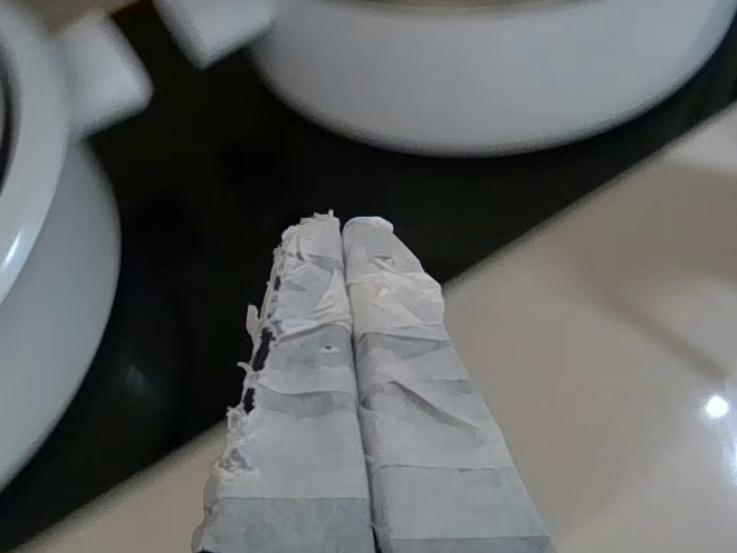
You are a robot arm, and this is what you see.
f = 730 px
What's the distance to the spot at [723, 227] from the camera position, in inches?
15.8in.

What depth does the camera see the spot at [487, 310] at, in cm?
38.5cm.

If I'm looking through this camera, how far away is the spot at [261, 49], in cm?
43.5cm.

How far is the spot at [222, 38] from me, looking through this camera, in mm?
390mm.

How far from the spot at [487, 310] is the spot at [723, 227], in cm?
13.2cm.

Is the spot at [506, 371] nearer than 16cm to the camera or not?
No.

